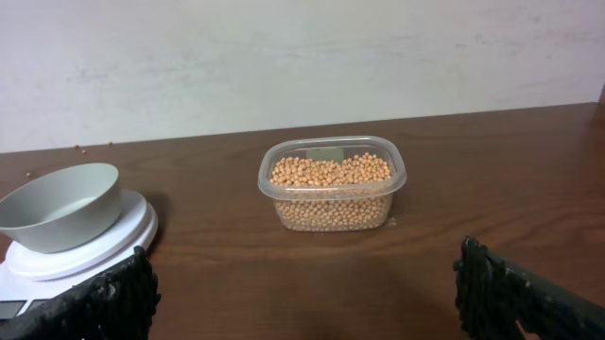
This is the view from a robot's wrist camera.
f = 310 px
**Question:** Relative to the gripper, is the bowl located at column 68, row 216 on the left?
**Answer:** yes

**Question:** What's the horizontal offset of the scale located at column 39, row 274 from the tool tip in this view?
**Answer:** left by 25.1 centimetres

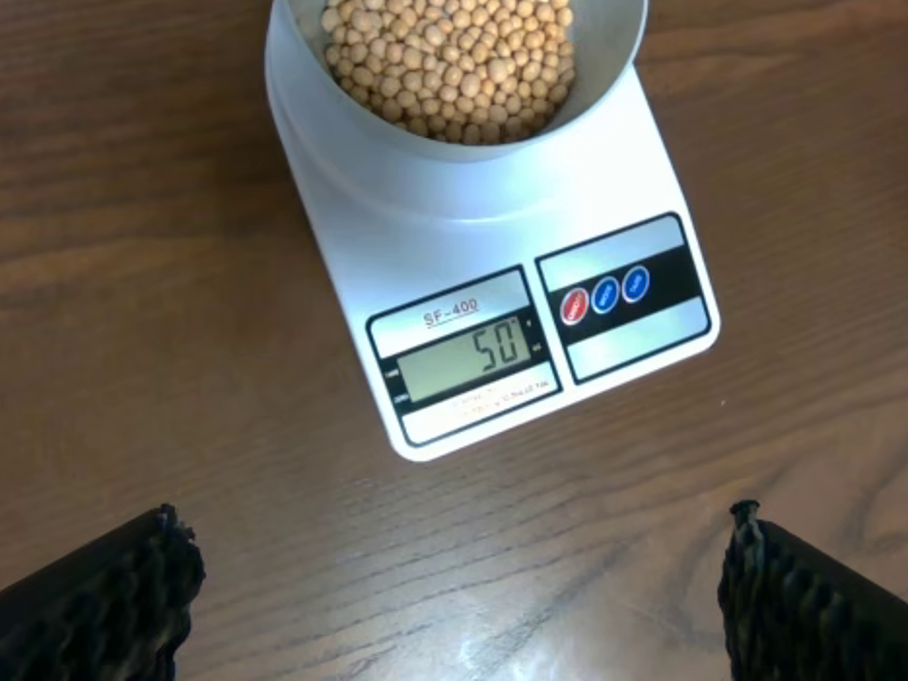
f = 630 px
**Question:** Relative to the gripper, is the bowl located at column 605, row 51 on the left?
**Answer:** no

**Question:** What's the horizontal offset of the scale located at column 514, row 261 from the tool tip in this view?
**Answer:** right by 2.0 centimetres

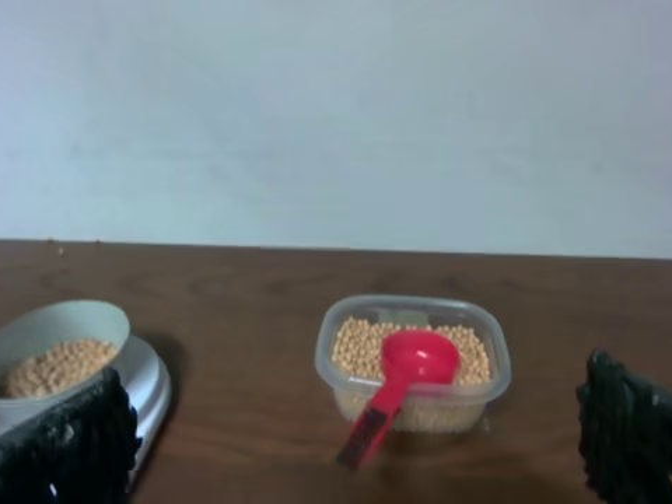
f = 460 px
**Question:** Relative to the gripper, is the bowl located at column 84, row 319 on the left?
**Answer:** yes

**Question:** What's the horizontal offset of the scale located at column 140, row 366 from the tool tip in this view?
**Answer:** left by 18.7 centimetres

